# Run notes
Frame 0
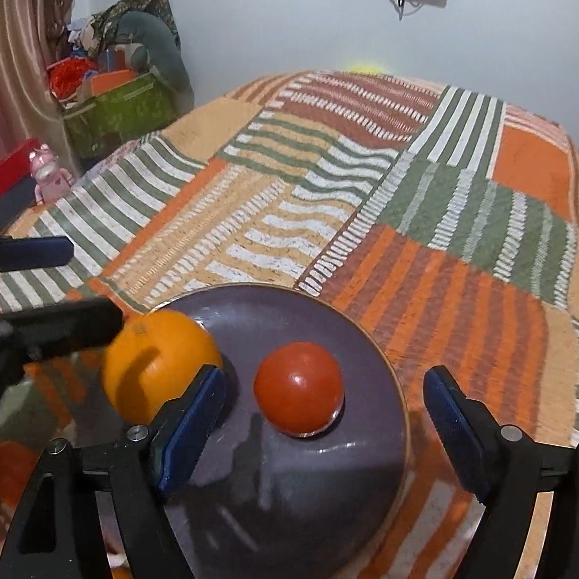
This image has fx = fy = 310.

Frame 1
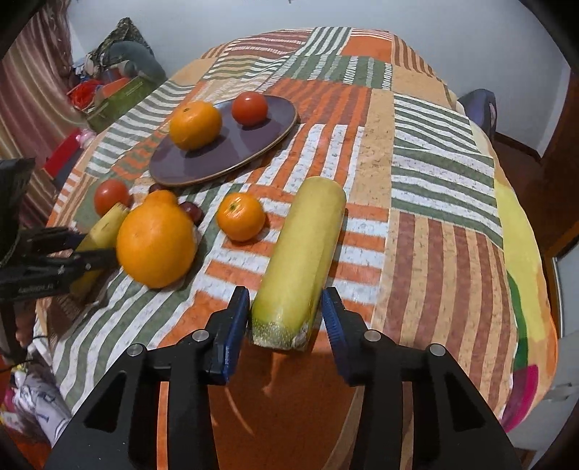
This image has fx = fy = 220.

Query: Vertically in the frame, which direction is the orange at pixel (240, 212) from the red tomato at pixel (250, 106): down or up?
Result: down
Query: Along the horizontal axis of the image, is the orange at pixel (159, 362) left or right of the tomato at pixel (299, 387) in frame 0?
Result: left
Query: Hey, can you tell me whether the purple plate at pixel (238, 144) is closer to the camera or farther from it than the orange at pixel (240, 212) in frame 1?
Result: farther
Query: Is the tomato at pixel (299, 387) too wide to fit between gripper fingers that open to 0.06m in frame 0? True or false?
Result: false
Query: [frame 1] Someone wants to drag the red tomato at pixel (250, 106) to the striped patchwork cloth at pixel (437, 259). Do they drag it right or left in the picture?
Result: right
